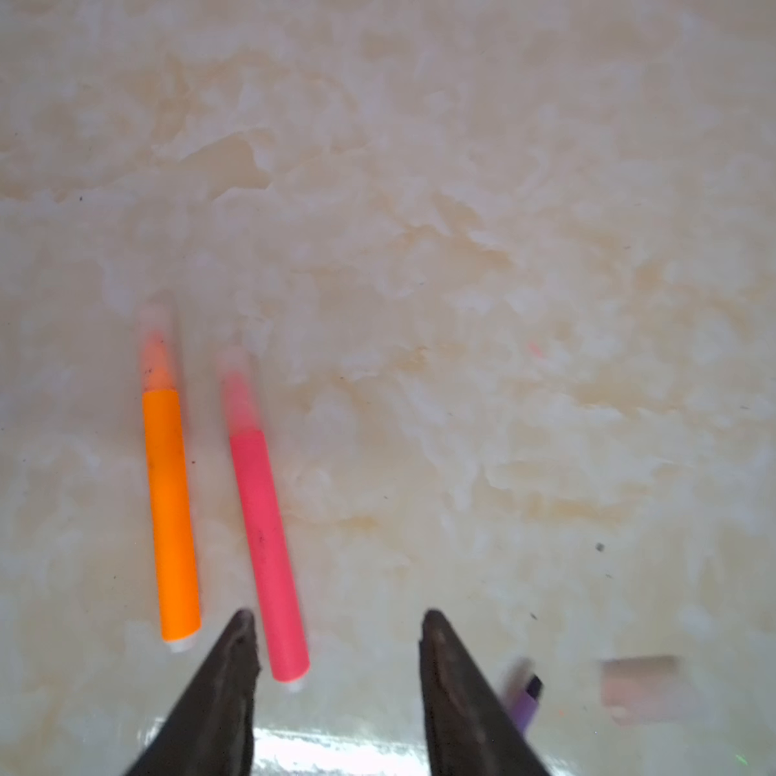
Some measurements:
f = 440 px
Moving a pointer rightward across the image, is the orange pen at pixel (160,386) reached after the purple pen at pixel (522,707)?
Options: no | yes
no
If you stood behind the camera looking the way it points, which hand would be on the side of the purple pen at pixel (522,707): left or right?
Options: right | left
right
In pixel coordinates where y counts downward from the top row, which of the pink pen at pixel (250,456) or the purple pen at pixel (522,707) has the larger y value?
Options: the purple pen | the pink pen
the purple pen
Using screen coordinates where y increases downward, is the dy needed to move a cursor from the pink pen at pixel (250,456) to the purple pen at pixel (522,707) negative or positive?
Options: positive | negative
positive
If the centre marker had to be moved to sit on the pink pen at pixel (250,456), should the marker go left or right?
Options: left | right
left
